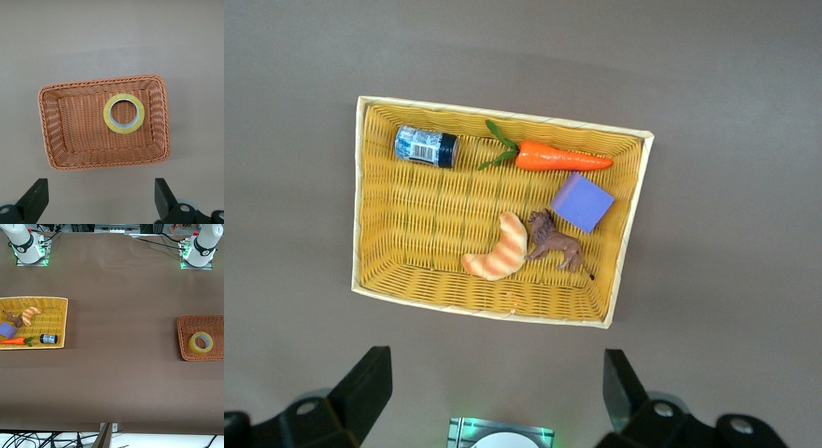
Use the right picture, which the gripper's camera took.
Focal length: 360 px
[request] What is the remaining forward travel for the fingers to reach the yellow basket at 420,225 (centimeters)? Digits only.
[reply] 40.4
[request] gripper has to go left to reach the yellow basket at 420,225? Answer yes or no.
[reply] Yes
